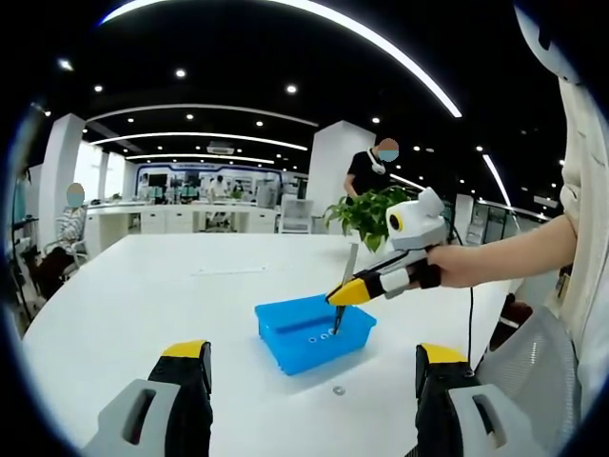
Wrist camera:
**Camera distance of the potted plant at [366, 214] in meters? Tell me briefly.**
About 0.76 m from the camera.

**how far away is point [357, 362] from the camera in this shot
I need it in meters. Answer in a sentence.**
That's 0.27 m.

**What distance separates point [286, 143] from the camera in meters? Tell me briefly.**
4.70 m from the camera.

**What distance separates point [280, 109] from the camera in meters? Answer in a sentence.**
I'd say 3.11 m.

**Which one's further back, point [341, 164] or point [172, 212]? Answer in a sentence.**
Point [341, 164] is further.

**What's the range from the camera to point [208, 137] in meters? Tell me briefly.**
Around 4.21 m.

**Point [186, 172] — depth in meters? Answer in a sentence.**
It's roughly 4.46 m from the lens.

